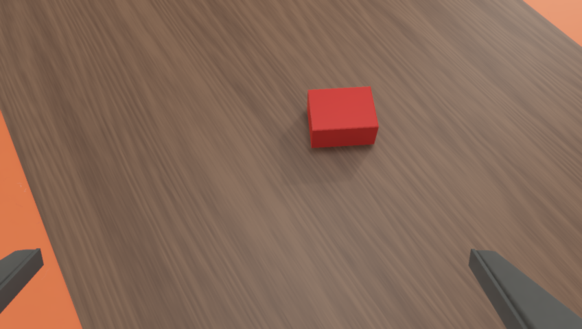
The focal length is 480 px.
the block near (342, 116) → point (101, 249) length (centimeters) = 17.4
camera-nearest of point (101, 249) and point (351, 5) = point (101, 249)
the block near (342, 116) distance to camera (centimeters) = 32.3
closer: point (440, 13) or point (465, 278) = point (465, 278)
sensor-to-point (95, 326) distance (centimeters) = 27.3
estimated depth of point (165, 103) (centimeters) = 35.6
